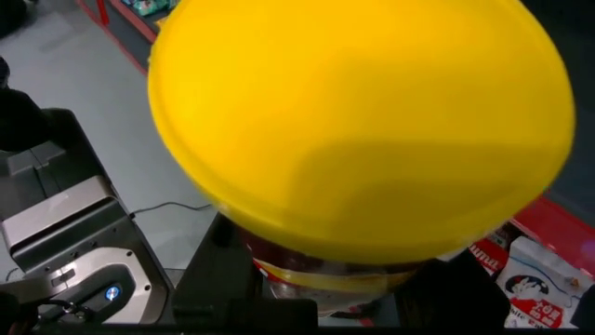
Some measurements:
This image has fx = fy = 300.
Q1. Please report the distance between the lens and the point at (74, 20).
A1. About 1.93 m

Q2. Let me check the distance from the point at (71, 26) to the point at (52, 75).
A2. About 0.42 m

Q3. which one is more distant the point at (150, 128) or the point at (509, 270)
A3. The point at (150, 128)

